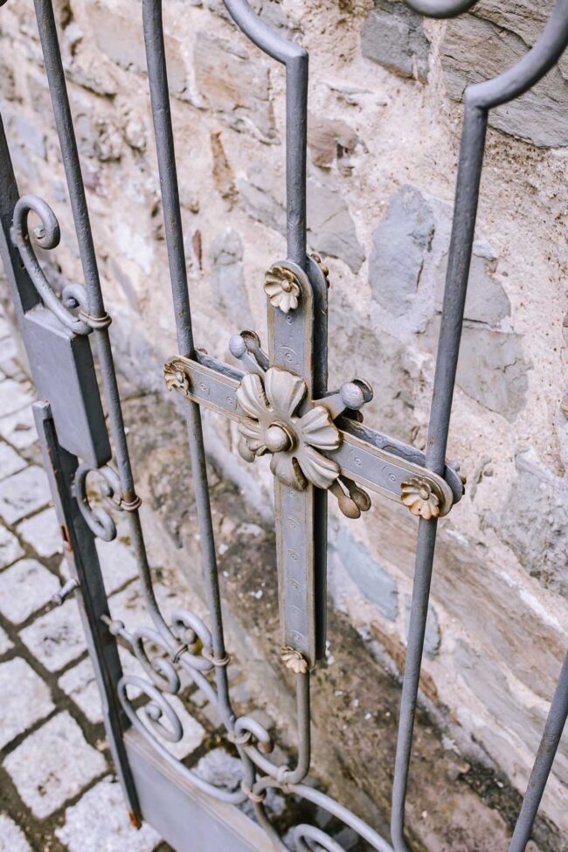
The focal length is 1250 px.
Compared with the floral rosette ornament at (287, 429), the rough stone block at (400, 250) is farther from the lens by 44 cm.
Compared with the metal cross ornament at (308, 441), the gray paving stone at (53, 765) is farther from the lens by 91 cm.
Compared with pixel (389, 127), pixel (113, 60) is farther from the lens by 61 cm.
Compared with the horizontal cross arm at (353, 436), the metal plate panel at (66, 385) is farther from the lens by 34 cm.
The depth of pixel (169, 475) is 227 cm.
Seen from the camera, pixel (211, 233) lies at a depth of 198 cm.
